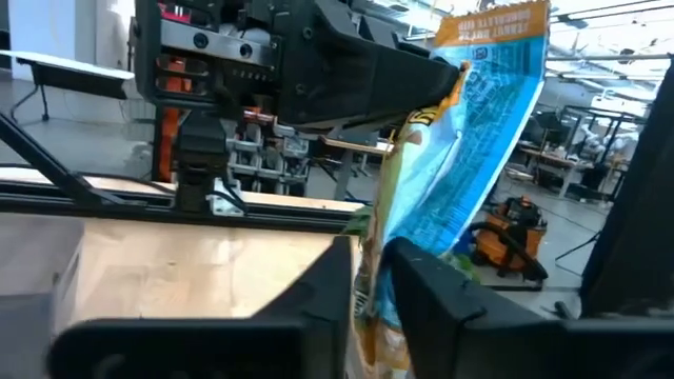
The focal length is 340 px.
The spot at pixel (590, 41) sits 4.68 metres from the camera.
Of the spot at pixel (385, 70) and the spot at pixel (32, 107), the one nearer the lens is the spot at pixel (385, 70).
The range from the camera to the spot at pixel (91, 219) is 0.50 metres.
